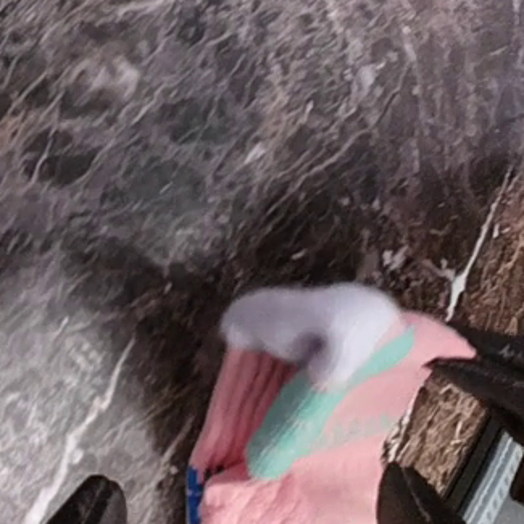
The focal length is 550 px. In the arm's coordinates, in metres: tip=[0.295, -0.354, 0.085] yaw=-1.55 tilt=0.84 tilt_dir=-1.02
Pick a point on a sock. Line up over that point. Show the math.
Sock: at (287, 457)
Where the gripper would land: (82, 401)
Gap right in the image ≈ 0.035 m
Gap up in the image ≈ -0.012 m
Image right, in the arm's axes = (cos(yaw), sin(yaw)) = (cos(-1.55), sin(-1.55)) = (0.021, -1.000)
Image up, in the arm's axes = (-sin(yaw), cos(yaw)) = (1.000, 0.021)
Move = gap right × image right + gap up × image up = 0.035 × (0.021, -1.000) + (-0.012) × (1.000, 0.021) = (-0.011, -0.035) m
Goal = tip + move = (0.295, -0.354) + (-0.011, -0.035) = (0.284, -0.389) m
Length of the move = √((-0.011)² + (-0.035)²) = 0.037 m
Lined up to begin with (within 0.02 m)? 0.037 ≥ 0.02, so no
